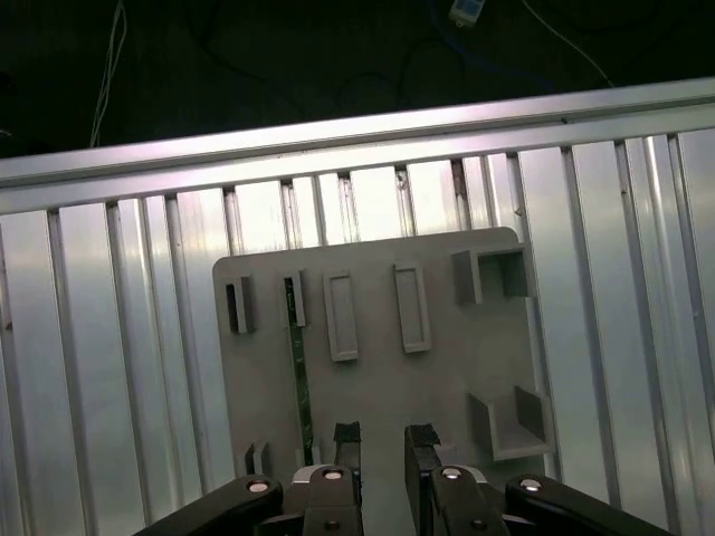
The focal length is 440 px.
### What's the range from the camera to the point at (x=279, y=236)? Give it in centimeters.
Estimated at 30.4 cm.

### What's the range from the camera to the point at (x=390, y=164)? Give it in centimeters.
Estimated at 30.8 cm.

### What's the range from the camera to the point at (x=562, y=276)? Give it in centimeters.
Estimated at 31.1 cm.

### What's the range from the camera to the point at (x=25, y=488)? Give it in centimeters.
Estimated at 29.1 cm.

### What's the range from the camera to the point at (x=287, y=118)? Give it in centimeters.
Estimated at 113.0 cm.

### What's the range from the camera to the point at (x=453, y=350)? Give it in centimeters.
Estimated at 29.8 cm.

